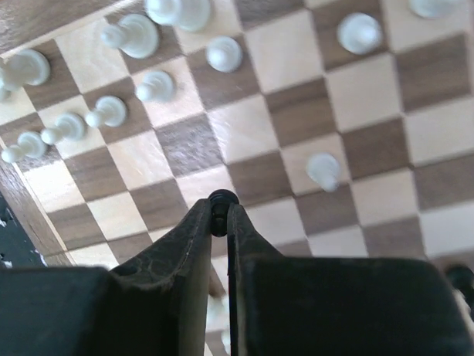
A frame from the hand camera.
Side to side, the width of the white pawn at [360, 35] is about 1.9cm.
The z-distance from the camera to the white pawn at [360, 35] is 14.3cm.
